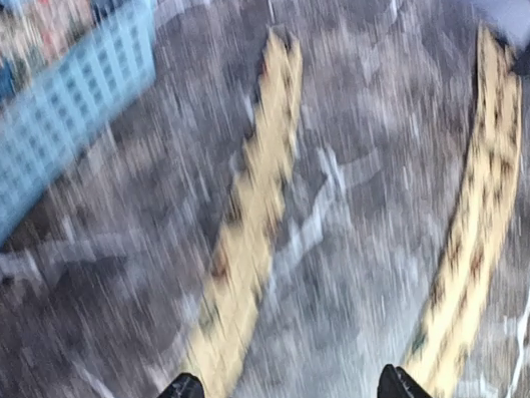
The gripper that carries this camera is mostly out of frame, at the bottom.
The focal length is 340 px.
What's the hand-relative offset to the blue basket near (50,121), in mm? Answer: 165 mm to the left, 61 mm up, 139 mm forward
